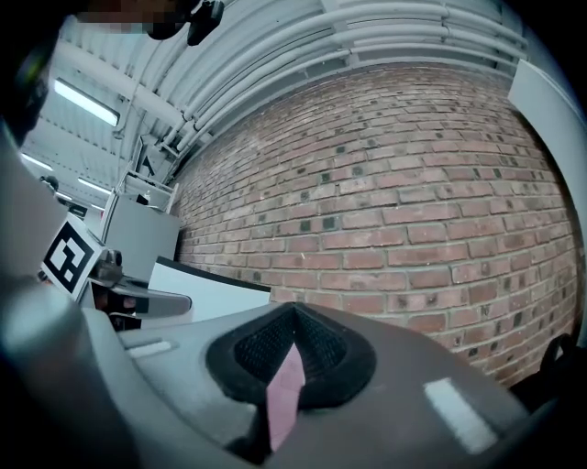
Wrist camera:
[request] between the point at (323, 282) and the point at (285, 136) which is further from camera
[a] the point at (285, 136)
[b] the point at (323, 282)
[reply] a
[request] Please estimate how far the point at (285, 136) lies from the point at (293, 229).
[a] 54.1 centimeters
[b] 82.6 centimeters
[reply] a
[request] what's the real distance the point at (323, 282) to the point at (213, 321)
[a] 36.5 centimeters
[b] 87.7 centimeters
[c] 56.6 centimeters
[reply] a
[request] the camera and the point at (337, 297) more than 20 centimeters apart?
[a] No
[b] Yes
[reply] b
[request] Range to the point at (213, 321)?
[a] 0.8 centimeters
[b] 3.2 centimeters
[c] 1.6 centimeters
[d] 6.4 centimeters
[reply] d
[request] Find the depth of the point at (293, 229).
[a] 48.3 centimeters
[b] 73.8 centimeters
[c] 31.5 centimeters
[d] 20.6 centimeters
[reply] a
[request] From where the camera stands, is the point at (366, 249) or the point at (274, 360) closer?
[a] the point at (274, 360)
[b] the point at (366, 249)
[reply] a
